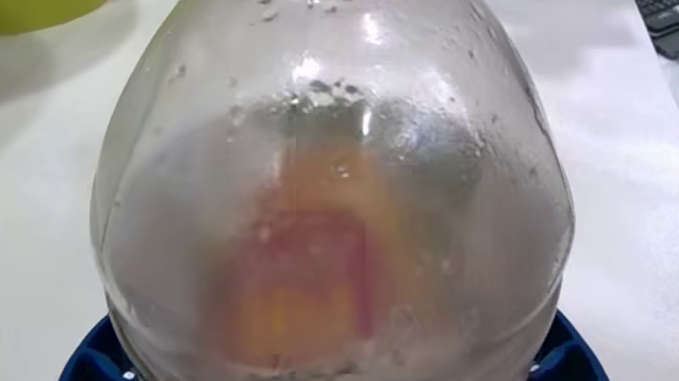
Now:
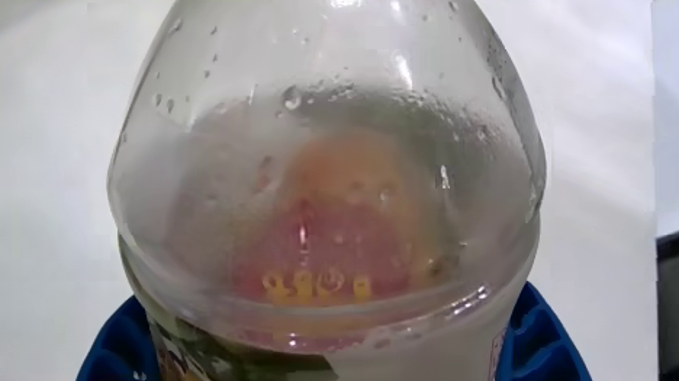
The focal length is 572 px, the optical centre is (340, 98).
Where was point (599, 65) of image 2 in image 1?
[631, 180]
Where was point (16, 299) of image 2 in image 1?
out of view
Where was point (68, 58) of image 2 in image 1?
out of view
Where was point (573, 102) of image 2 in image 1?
[607, 235]
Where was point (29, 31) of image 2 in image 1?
out of view
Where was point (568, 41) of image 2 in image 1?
[578, 158]
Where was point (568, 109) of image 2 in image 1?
[601, 246]
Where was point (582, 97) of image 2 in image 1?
[618, 226]
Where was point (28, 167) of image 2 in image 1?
out of view
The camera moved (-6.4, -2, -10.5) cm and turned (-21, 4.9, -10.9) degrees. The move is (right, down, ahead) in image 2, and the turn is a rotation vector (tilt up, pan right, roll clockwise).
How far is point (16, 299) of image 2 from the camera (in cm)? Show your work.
Same point in image 1: out of view, so can't triangulate
Depth ≈ 25.3 cm
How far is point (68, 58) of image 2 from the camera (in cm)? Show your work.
Same point in image 1: out of view, so can't triangulate
Depth ≈ 32.3 cm
